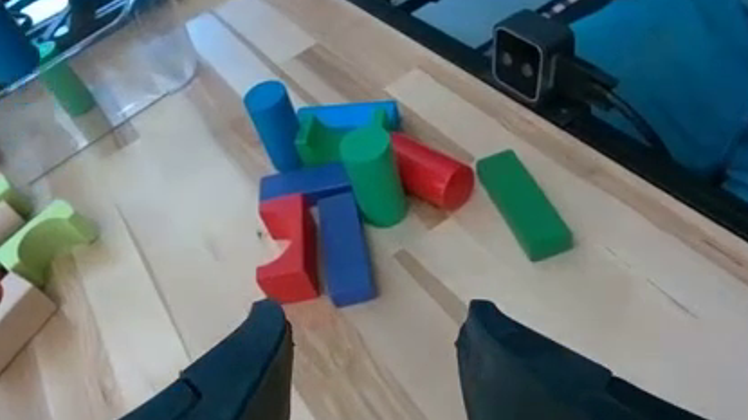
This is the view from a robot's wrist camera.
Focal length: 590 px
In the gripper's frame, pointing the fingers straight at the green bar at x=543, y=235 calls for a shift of 11.0 cm right and 5.4 cm down.
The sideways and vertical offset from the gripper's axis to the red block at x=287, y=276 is 2.9 cm left and 8.1 cm down.
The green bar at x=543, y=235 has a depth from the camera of 31.4 cm.
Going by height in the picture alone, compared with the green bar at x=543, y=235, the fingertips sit lower.
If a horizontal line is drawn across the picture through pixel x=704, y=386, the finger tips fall above it.
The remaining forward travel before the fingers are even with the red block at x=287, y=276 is 20.4 cm.
